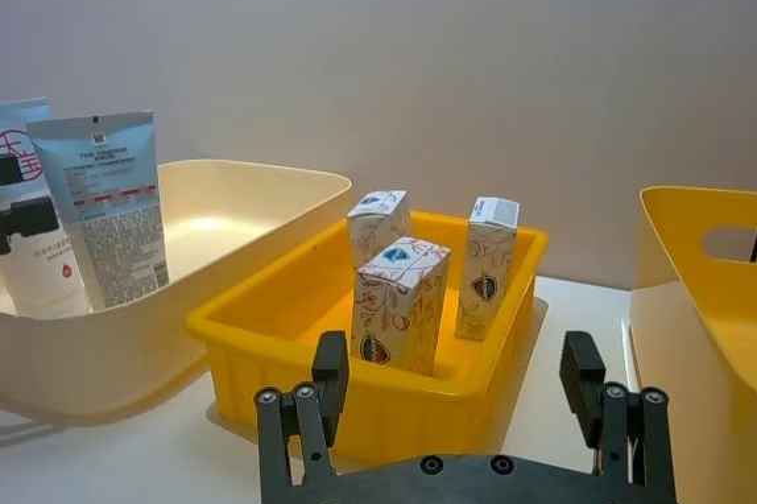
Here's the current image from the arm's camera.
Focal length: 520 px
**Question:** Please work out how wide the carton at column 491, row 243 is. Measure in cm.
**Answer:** ~3.2cm

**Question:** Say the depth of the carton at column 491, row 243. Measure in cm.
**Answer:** ~37.4cm

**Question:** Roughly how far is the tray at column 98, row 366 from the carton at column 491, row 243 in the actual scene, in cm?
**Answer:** ~26.1cm

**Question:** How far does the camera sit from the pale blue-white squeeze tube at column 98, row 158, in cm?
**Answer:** ~33.5cm

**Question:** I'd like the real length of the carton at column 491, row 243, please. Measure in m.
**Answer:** ~0.111m

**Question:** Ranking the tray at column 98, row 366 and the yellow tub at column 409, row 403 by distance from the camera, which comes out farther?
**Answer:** the tray

